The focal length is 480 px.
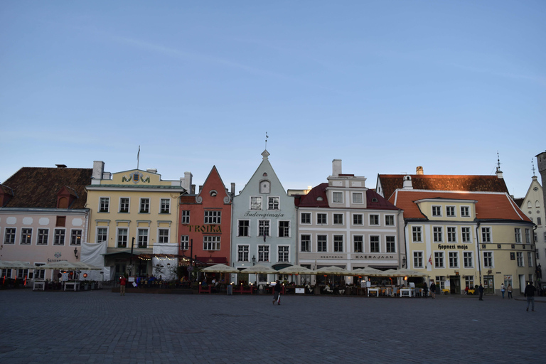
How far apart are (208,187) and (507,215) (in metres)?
33.0

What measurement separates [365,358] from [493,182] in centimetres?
5920

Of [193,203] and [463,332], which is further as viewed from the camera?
[193,203]

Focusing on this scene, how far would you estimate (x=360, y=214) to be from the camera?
51.4 m

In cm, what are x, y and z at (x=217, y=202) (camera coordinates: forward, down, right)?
(5038, 212, -585)

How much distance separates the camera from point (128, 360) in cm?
984

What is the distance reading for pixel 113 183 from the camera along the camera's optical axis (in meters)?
50.4

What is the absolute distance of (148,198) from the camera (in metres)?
50.3

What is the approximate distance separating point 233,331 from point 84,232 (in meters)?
38.6

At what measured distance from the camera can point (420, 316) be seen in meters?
21.6

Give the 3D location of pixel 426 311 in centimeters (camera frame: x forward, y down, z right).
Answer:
(2434, 657, 775)

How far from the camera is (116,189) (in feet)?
164

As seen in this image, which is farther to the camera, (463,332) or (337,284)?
(337,284)

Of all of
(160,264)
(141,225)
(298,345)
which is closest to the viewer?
(298,345)

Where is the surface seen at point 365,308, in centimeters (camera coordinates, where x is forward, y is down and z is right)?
(2544, 671, 487)

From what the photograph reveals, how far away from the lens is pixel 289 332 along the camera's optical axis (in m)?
14.8

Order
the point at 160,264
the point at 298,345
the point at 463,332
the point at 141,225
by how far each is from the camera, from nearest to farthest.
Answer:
the point at 298,345 < the point at 463,332 < the point at 160,264 < the point at 141,225

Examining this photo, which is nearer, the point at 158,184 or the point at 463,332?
the point at 463,332

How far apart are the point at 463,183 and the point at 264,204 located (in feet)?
93.8

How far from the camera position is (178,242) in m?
49.3

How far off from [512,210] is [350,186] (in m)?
18.9

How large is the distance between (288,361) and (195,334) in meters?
4.72

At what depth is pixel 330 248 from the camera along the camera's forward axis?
50062 mm
